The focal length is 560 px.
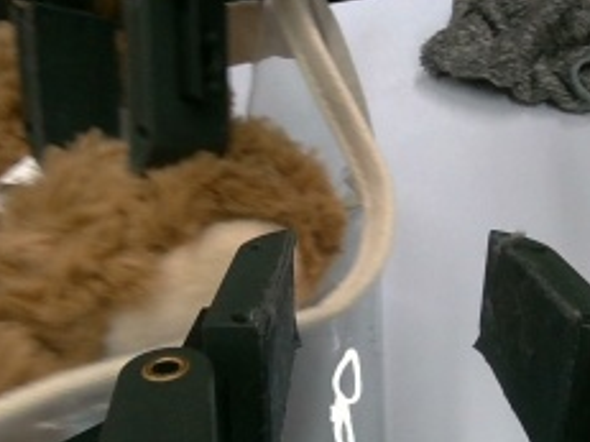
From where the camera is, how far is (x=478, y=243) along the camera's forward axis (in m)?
0.298

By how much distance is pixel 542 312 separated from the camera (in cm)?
7.7

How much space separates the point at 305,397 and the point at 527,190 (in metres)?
0.170

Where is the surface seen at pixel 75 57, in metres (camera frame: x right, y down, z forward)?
(-0.054, -0.041, 0.144)

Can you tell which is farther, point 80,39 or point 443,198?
point 443,198

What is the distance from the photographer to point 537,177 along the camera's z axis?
12.34 inches

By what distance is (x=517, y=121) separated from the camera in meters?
0.344

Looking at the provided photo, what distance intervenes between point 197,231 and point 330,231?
0.128 feet

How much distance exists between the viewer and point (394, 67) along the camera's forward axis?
41.2 centimetres

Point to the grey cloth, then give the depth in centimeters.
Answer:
[568,29], 34.0 centimeters

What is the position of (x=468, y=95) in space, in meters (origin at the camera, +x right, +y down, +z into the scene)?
(0.119, -0.085, 0.372)

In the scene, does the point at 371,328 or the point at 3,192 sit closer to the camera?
the point at 3,192

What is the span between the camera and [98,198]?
123 mm

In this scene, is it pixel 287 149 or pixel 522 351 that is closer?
pixel 522 351

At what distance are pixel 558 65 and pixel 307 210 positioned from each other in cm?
27.3

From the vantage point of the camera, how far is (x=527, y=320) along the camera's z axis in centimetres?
8.2

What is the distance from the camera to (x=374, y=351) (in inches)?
10.96

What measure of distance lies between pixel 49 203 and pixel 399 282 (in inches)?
8.22
